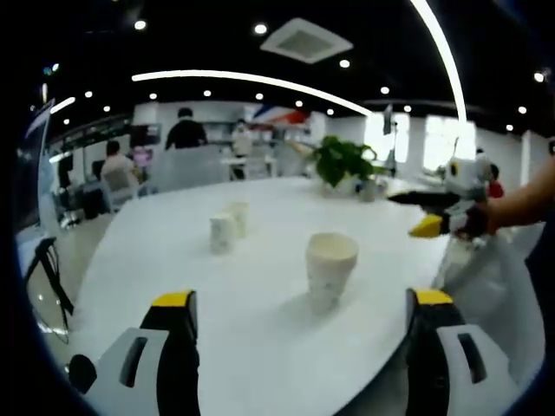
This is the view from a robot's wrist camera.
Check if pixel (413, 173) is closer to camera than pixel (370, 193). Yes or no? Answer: No
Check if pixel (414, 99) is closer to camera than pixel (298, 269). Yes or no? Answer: No
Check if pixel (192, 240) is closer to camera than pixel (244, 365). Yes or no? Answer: No
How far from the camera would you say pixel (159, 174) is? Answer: 0.890 m
